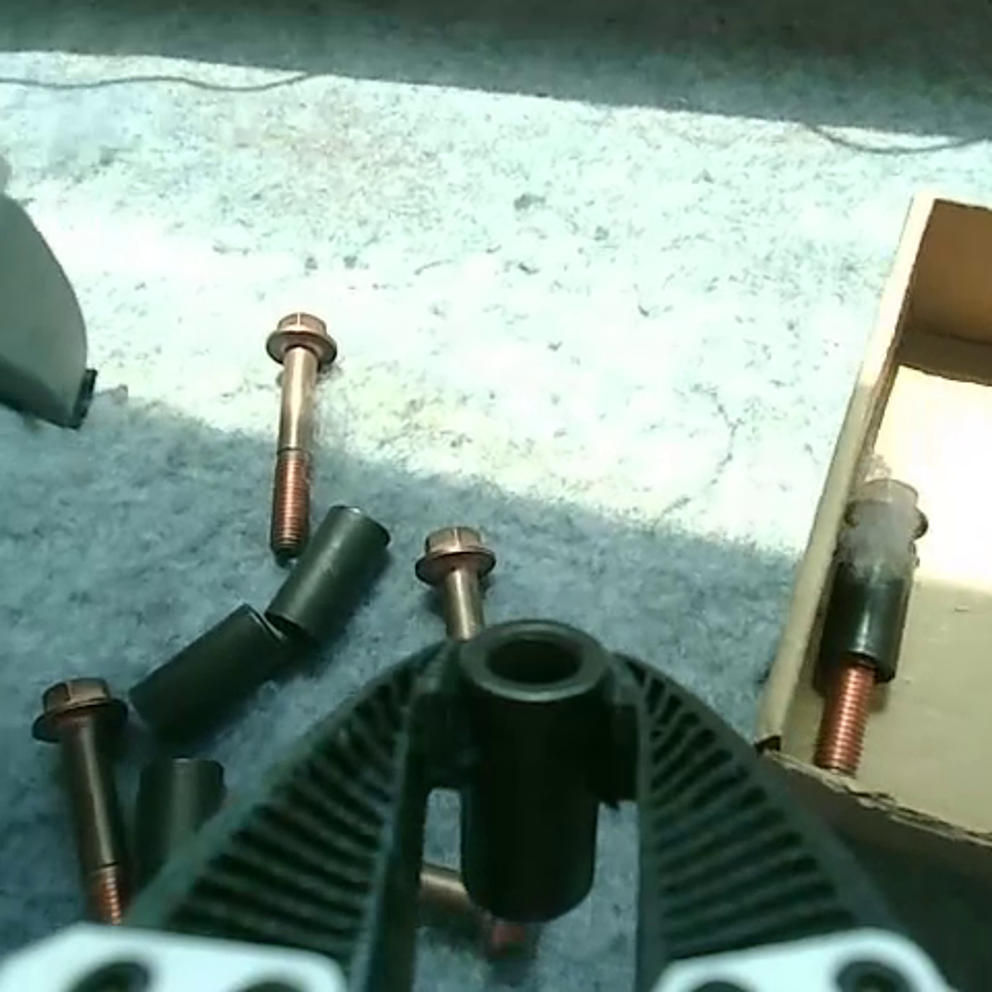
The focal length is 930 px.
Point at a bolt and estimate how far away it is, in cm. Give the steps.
Position in the image: (83, 718)
Edges: (78, 678), (81, 873)
Apparent span = √((81 − 78)² + (873 − 678)²) = 195 px
Physical span ≈ 4.4 cm
Depth = focal length × physical span ÷ apparent span = 930 × 4.4 ÷ 195 = 21.0 cm
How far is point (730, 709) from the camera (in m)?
0.224
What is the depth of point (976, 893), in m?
0.199
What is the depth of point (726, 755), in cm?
10.3
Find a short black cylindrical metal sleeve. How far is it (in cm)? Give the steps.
Position in the image: (331, 577)
Edges: (292, 637), (369, 516)
Apparent span = √((369 − 292)² + (637 − 516)²) = 143 px
Physical span ≈ 3.6 cm
Depth = focal length × physical span ÷ apparent span = 930 × 3.6 ÷ 143 = 23.4 cm
